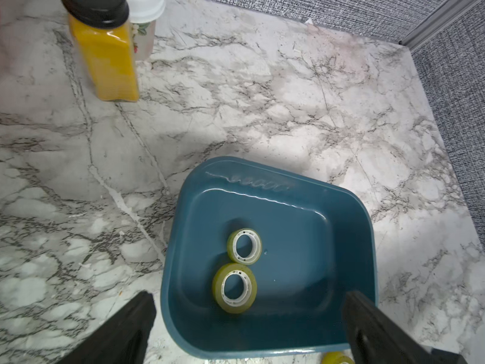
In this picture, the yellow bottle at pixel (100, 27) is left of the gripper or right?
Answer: left
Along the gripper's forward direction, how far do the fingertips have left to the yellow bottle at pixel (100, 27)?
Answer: Around 12.2 cm forward.
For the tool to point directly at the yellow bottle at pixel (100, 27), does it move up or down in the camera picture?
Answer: Direction: up.
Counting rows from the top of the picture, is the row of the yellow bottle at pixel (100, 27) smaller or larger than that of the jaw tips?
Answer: The row number is smaller for the yellow bottle at pixel (100, 27).
